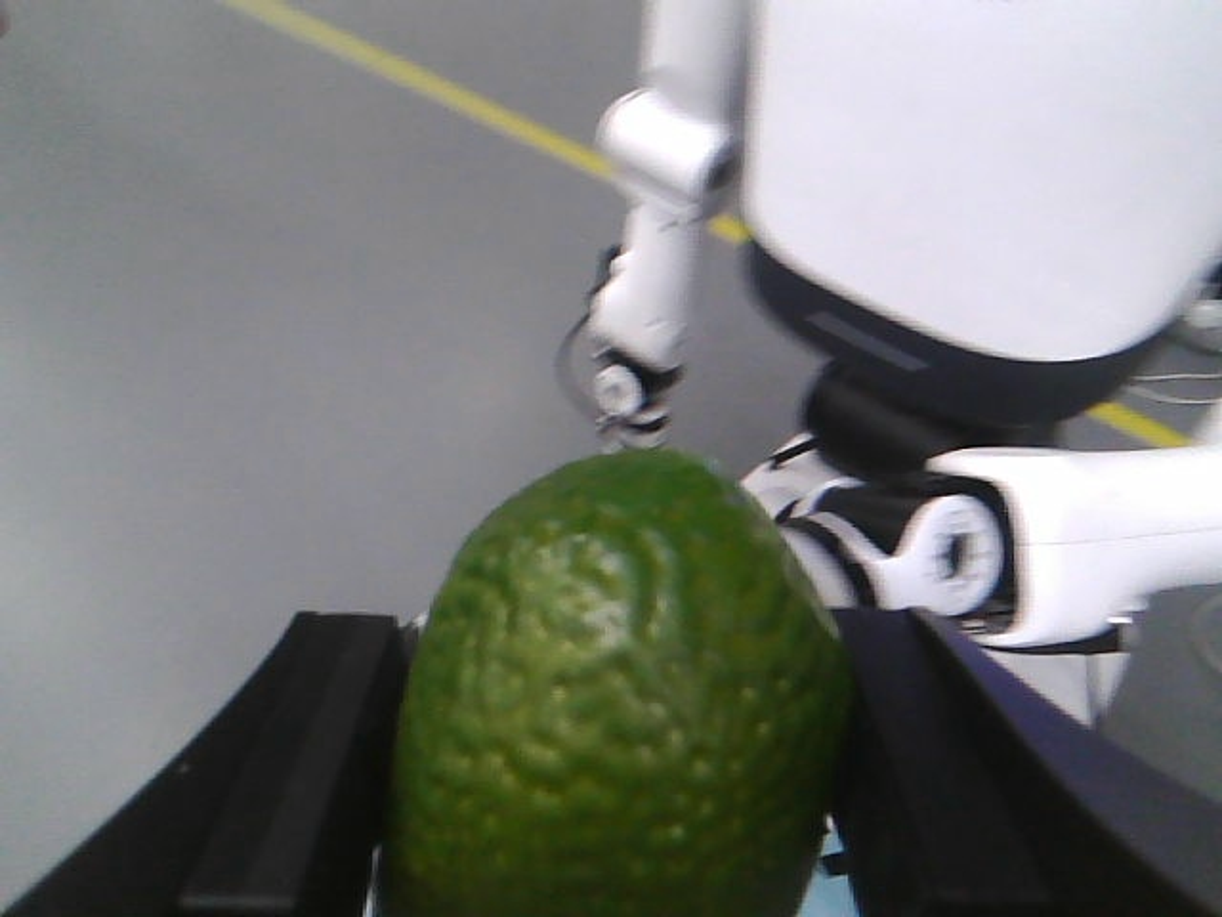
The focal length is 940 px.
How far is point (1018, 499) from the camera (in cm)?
43.5
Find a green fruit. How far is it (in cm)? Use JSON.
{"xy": [625, 705], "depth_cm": 9.4}
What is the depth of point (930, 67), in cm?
50.3
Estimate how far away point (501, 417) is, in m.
1.79
